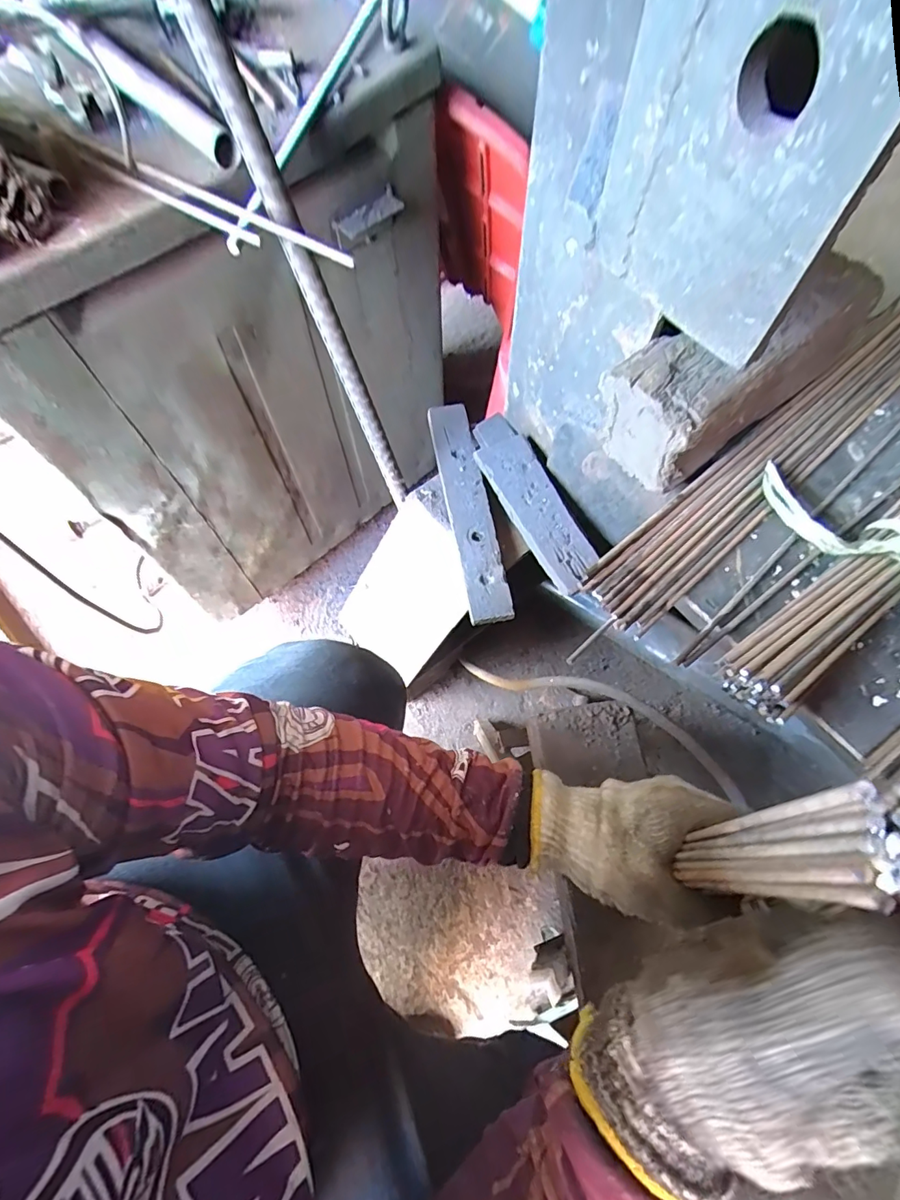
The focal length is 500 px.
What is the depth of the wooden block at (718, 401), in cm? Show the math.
Edges: (610, 458), (861, 263)
Actual size ≈ 27.0 cm
Apparent size = √((861 - 610)² + (458 - 263)²) = 318 px
Distance = focal length × actual size / apparent size = 500 × 27.0 / 318 = 42.5 cm
